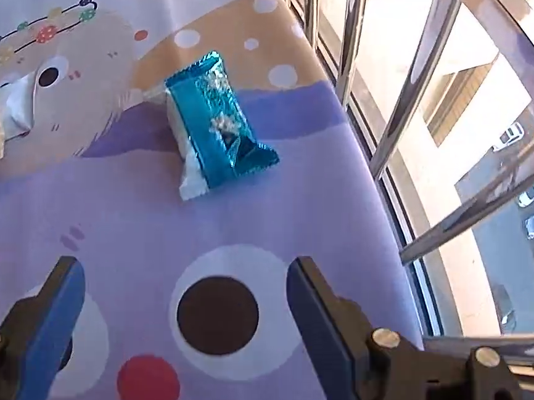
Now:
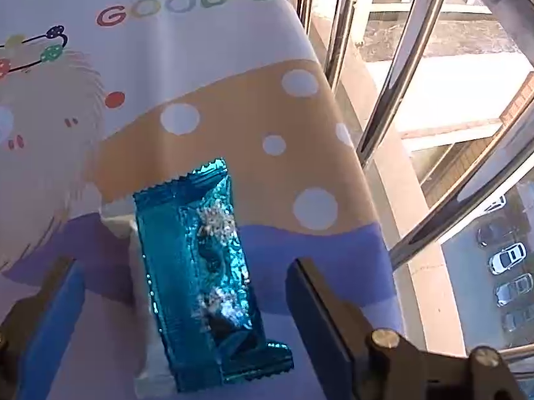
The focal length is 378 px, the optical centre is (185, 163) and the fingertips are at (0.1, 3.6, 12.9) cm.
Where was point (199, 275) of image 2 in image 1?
[211, 109]
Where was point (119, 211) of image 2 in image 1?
[156, 91]
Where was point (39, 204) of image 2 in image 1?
[99, 108]
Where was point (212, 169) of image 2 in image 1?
[211, 57]
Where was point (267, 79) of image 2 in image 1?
[242, 6]
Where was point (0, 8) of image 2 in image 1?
out of view
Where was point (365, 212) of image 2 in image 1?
[316, 74]
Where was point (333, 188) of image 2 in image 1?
[293, 63]
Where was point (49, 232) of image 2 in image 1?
[110, 122]
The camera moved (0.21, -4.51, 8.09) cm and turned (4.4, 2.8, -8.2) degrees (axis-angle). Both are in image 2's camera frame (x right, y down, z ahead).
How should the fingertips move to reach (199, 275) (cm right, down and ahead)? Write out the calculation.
Match in image 1: (211, 109)
Lens distortion: small
Without the rotation = (211, 109) rotated by (-4.4, -2.8, 8.2) degrees = (198, 141)
Parallax in y = 141 - 275 = -134 px
Pixels from centre = 141 - 163 = -22 px
Depth = (focal length * move down - pixels from centre * move ahead) / parallax = (378 * (-4.51) - (-22) * 8.09) / (-134) = (-1704.78 - (-177.98)) / (-134) = -1526.8 / (-134) = 11.4 cm
Right of the camera ≈ 0.5 cm
Down from the camera ≈ 3.5 cm
Offset = (right, down, depth) - fingertips = (0.5, 3.5, 11.4) - (0.1, 3.6, 12.9) = (0.4, -0.1, -1.5) cm
Between the fingers? yes
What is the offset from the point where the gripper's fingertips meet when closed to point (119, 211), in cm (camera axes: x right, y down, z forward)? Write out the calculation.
Match in image 1: (156, 91)
Lens distortion: small
Without the rotation = (156, 91) rotated by (-4.4, -2.8, 8.2) degrees = (146, 116)
Parallax in y = 116 - 211 = -95 px
Pixels from centre = 116 - 163 = -47 px
Depth = (focal length * move down - pixels from centre * move ahead) / parallax = (378 * (-4.51) - (-47) * 8.09) / (-95) = (-1704.78 - (-380.23)) / (-95) = -1324.55 / (-95) = 13.9 cm
Right of the camera = (x - centre x) * depth / focal length = (119 - 185) * 13.9 / 378 = -2.4 cm
Down from the camera = (y - centre y) * depth / focal length = (211 - 163) * 13.9 / 378 = 1.8 cm
Offset = (right, down, depth) - fingertips = (-2.4, 1.8, 13.9) - (0.1, 3.6, 12.9) = (-2.5, -1.8, 1.0) cm
Between the fingers? maybe
